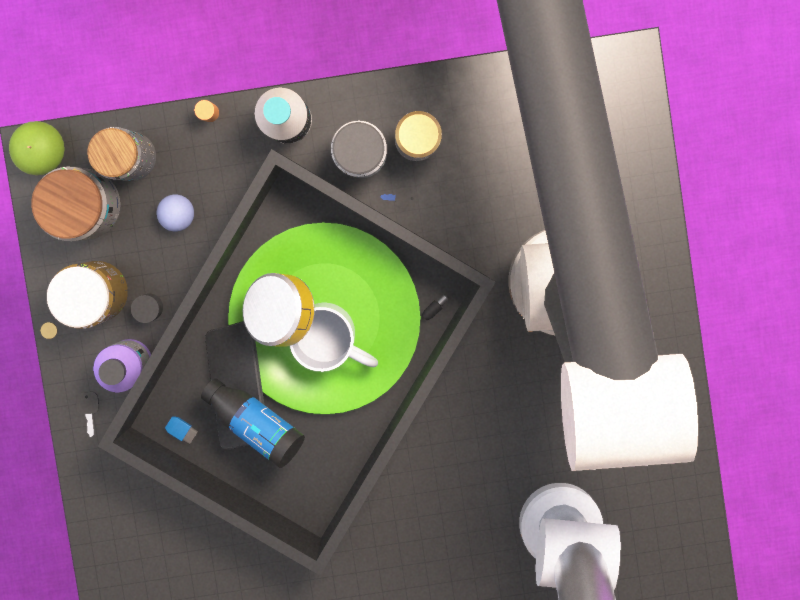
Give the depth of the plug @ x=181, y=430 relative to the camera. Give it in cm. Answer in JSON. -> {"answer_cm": 177}
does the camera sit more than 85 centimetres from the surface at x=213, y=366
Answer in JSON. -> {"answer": true}
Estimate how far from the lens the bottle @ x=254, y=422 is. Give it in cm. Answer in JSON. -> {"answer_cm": 167}
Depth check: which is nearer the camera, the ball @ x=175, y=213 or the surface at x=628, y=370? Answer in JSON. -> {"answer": "surface at x=628, y=370"}
